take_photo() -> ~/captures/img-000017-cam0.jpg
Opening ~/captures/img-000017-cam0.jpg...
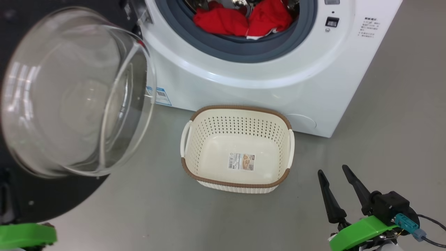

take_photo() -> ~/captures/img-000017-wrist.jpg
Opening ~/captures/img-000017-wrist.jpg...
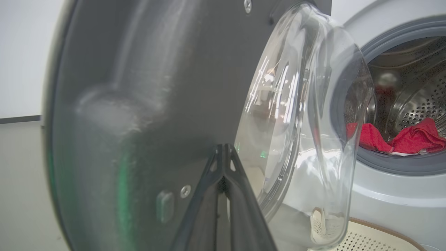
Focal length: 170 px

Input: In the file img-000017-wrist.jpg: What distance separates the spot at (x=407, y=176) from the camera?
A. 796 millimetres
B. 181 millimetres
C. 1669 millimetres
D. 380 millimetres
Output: D. 380 millimetres
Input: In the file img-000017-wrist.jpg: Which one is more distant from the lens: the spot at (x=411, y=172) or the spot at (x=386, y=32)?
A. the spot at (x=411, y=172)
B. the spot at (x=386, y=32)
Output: A. the spot at (x=411, y=172)
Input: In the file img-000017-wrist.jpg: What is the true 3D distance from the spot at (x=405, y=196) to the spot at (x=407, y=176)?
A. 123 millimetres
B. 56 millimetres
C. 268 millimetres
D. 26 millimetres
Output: B. 56 millimetres
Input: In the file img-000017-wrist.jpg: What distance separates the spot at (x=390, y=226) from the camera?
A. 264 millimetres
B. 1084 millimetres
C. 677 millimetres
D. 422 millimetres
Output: D. 422 millimetres
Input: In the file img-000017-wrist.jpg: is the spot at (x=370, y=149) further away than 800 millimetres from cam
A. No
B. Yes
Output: A. No
